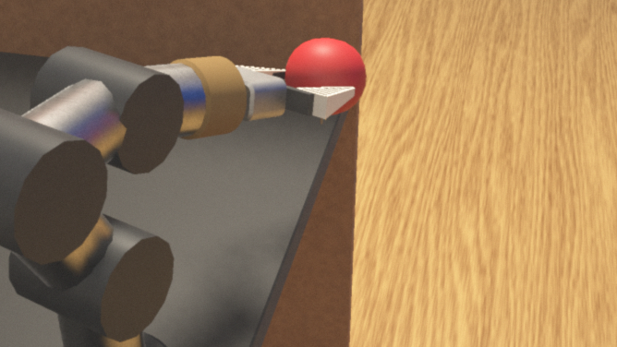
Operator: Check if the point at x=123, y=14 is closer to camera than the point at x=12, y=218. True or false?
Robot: False
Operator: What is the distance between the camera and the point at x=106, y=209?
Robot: 953 mm
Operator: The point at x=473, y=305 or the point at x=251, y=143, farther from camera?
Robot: The point at x=473, y=305
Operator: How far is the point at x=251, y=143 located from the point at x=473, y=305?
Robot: 858 mm
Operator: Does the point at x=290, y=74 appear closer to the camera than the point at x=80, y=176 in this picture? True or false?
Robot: False
